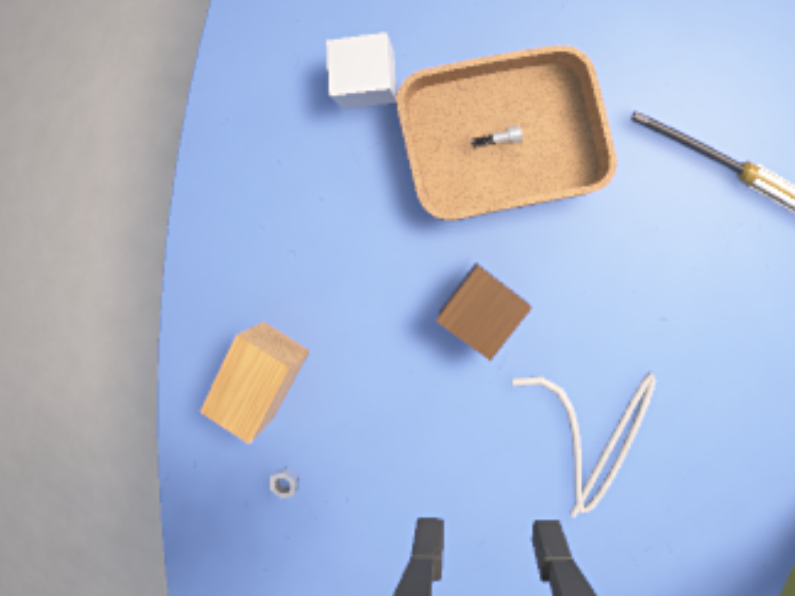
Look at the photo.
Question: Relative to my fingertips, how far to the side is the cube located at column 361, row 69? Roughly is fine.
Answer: 3 inches to the left

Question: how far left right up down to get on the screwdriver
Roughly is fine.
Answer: 7 inches to the right, 6 inches up

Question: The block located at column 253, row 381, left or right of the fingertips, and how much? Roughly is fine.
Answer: 5 inches to the left

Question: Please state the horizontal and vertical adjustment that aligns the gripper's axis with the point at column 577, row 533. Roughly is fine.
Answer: 3 inches to the right, 5 inches down

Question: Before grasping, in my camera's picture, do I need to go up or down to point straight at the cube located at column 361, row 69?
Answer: up

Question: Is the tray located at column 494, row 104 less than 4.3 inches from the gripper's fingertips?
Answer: no

